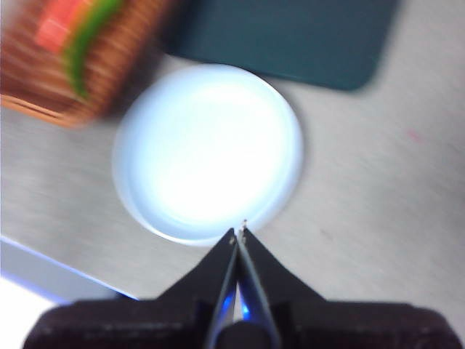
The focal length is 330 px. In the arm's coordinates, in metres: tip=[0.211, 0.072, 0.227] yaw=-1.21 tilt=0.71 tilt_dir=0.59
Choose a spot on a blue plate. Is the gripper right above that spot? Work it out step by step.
Blue plate: at (206, 149)
Spot straight below the gripper: (276, 270)
Offset right in the image: about -0.076 m
Offset up in the image: about 0.132 m
Image right, in the arm's axes = (cos(yaw), sin(yaw)) = (cos(-1.21), sin(-1.21)) = (0.353, -0.936)
Image up, in the arm's axes = (-sin(yaw), cos(yaw)) = (0.936, 0.353)
Move = offset right * image right + offset up * image up = -0.076 * (0.353, -0.936) + 0.132 * (0.936, 0.353) = (0.097, 0.118) m
Goal = tip + move = (0.211, 0.072) + (0.097, 0.118) = (0.308, 0.190) m
Distance to move = sqrt(0.097^2 + 0.118^2) = 0.153 m
Lined up (within 0.02 m)? 0.153 >= 0.02, so no
